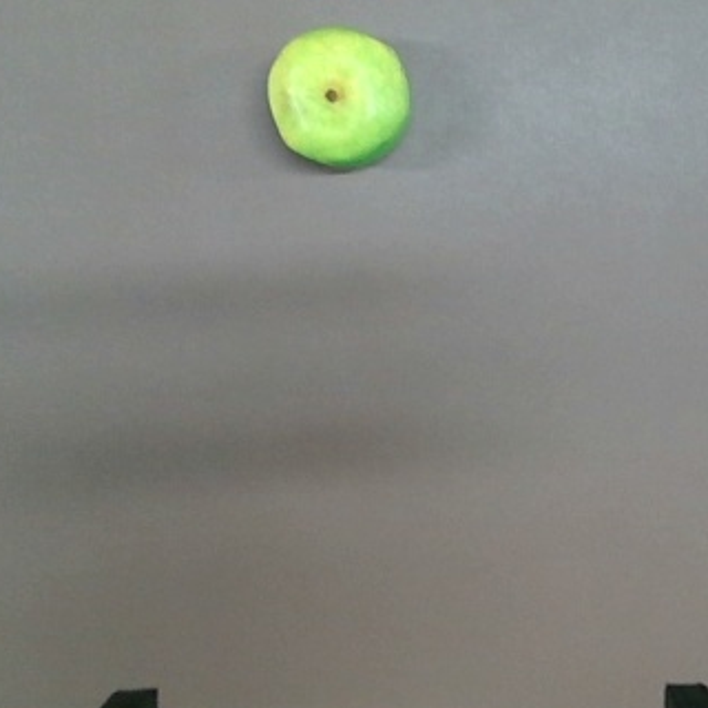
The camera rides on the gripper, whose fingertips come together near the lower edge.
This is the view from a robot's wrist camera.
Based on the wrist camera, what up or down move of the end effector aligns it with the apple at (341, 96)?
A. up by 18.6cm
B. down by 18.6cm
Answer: A
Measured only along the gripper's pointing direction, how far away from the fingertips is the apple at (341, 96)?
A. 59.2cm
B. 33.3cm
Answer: B
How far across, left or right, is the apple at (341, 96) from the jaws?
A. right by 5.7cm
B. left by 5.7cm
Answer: B
